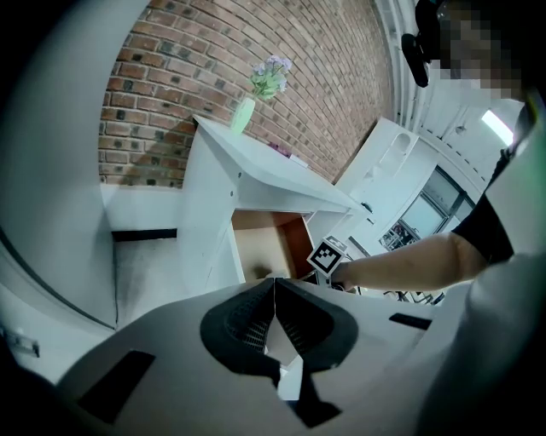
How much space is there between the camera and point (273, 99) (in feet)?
1.912

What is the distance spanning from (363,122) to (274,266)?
6.178 ft

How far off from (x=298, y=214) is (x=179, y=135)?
2.107ft

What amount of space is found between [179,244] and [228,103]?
2.690 ft

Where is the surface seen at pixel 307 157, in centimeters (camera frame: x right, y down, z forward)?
(31.4, -54.1, 111.0)

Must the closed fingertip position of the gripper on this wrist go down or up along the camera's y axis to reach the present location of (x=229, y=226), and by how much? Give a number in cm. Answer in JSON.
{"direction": "up", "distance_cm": 3.1}

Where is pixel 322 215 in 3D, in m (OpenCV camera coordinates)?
(0.370, -0.003, 0.948)

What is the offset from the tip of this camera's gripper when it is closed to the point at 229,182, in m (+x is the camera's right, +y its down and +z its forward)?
(-0.078, -0.106, 0.086)

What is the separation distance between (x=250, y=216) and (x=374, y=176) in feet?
9.370

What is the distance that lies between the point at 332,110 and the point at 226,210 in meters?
1.227

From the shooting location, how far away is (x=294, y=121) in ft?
2.518

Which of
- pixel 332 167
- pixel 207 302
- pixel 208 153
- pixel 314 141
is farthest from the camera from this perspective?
pixel 332 167

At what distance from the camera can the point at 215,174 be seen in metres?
0.239

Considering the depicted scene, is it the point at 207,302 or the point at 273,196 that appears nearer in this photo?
the point at 207,302

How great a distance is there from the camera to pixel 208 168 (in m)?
0.273

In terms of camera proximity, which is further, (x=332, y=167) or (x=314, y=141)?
(x=332, y=167)

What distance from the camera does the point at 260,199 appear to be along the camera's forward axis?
223 millimetres

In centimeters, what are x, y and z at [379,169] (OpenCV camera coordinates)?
(138.9, -61.2, 135.9)

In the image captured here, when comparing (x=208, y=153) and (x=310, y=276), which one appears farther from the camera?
(x=310, y=276)

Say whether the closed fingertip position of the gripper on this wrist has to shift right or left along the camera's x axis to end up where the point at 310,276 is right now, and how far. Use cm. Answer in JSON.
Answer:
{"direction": "right", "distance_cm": 9.9}

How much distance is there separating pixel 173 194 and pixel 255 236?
1.827 feet

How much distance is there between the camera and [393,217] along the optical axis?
2091 mm

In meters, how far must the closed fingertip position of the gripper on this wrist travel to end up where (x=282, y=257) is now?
0.367

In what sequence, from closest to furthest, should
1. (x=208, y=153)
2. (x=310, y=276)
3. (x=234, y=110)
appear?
(x=208, y=153), (x=310, y=276), (x=234, y=110)

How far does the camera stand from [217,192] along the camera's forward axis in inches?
9.11

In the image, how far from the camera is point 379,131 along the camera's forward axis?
1.242 m

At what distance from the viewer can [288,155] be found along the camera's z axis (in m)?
0.653
